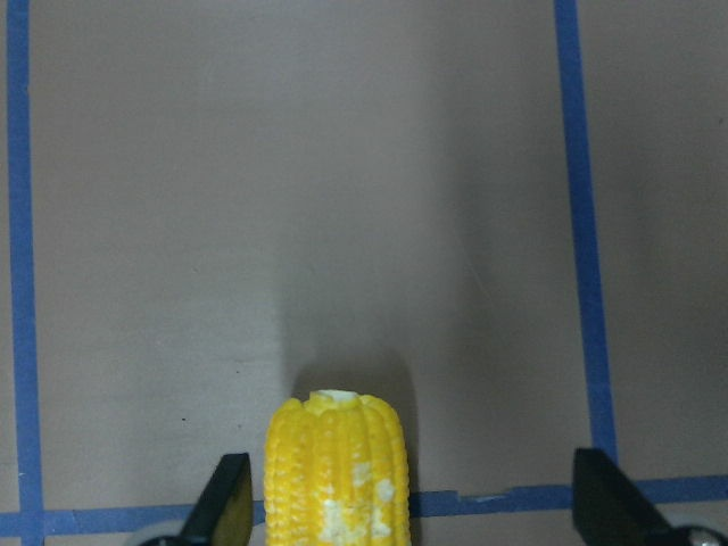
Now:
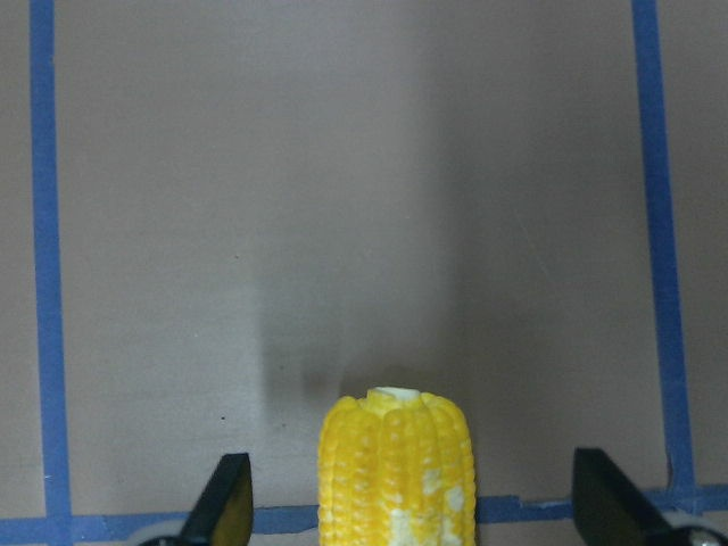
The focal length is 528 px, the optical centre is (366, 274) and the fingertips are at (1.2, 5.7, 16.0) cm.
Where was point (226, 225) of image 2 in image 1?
[187, 241]
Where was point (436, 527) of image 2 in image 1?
[366, 517]
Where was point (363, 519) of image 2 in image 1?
[300, 509]
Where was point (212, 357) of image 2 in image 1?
[173, 363]
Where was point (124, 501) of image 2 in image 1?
[92, 496]
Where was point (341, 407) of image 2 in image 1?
[286, 408]
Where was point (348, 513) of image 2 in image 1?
[287, 504]
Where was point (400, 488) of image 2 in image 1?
[333, 480]
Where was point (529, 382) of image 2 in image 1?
[466, 384]
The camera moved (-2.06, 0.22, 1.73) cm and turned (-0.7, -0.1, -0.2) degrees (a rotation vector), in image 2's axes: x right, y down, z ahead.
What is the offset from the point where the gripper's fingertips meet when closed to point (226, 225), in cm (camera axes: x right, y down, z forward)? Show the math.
Same point in image 1: (187, 241)
Lens distortion: small
Corrected for the turn = (187, 241) rotated by (0.7, 0.1, 0.2) degrees = (188, 234)
Shift in x = 188 - 226 = -38 px
Pixels from centre = 188 - 366 = -178 px
Depth = (focal length × move right - pixels from centre × move ahead) / shift = (528 × (-2.06) - (-178) × 1.73) / (-38) = (-1087.68 - (-307.94)) / (-38) = -779.74 / (-38) = 20.5 cm
Right of the camera = (x - centre x) × depth / focal length = (226 - 366) × 20.5 / 528 = -5.4 cm
Down from the camera = (y - centre y) × depth / focal length = (225 - 274) × 20.5 / 528 = -1.9 cm
Offset = (right, down, depth) - fingertips = (-5.4, -1.9, 20.5) - (1.2, 5.7, 16.0) = (-6.6, -7.6, 4.5) cm
Would closing now pinch that exact spot? no
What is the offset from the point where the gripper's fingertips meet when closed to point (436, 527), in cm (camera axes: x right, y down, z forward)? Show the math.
Same point in image 1: (366, 517)
Lens distortion: small
Corrected for the turn = (366, 517) rotated by (0.7, 0.1, 0.2) degrees = (366, 509)
Shift in x = 366 - 436 = -70 px
Pixels from centre = 366 - 366 = 0 px
Depth = (focal length × move right - pixels from centre × move ahead) / shift = (528 × (-2.06) - 0 × 1.73) / (-70) = (-1087.68 - 0) / (-70) = -1087.68 / (-70) = 15.5 cm
Right of the camera = (x - centre x) × depth / focal length = (436 - 366) × 15.5 / 528 = 2.1 cm
Down from the camera = (y - centre y) × depth / focal length = (527 - 274) × 15.5 / 528 = 7.4 cm
Offset = (right, down, depth) - fingertips = (2.1, 7.4, 15.5) - (1.2, 5.7, 16.0) = (0.9, 1.7, -0.5) cm
Would closing now pinch that exact spot? maybe
